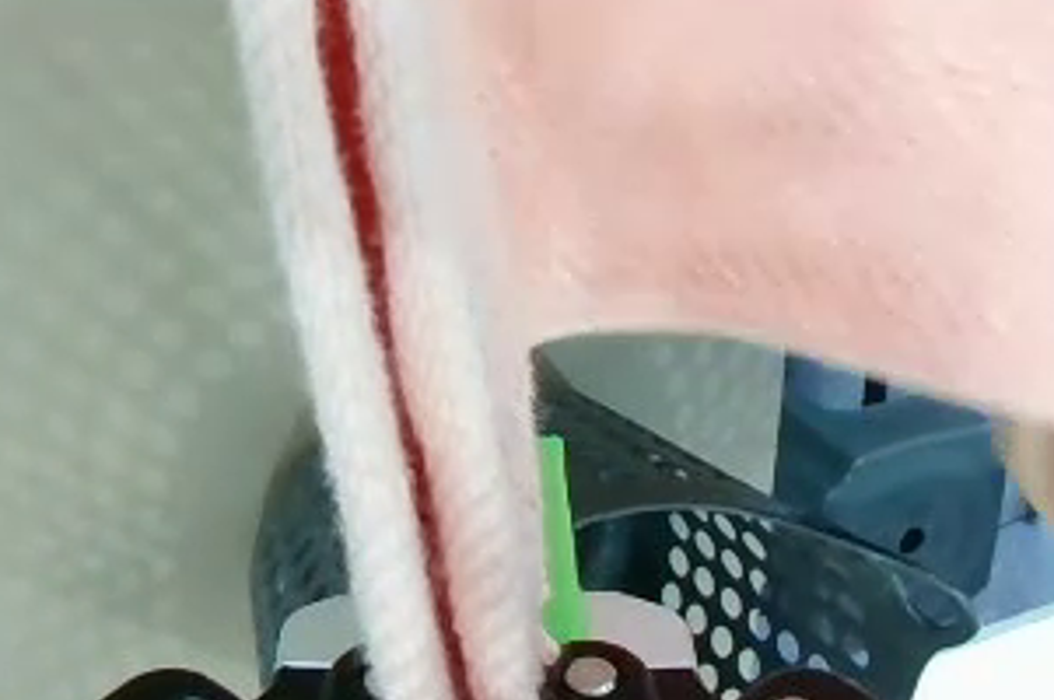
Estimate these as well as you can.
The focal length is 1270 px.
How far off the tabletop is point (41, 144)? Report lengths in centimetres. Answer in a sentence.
It's 0.0 centimeters up.

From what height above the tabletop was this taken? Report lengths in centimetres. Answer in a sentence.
The camera is at 50.8 centimeters.

